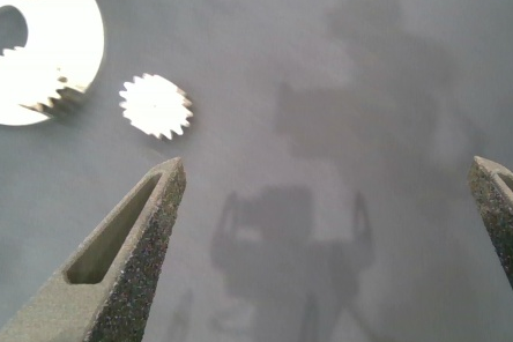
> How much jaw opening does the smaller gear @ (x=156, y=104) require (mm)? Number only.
53
